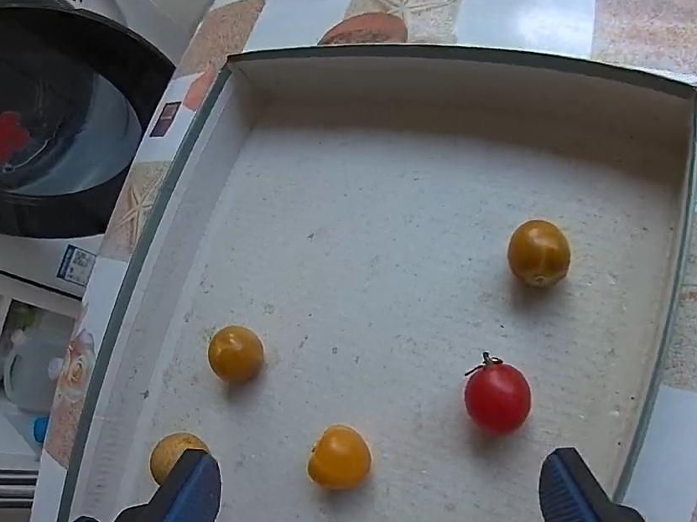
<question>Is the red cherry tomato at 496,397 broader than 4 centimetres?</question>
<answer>No</answer>
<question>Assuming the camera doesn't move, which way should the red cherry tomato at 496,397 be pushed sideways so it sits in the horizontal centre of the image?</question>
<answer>left</answer>
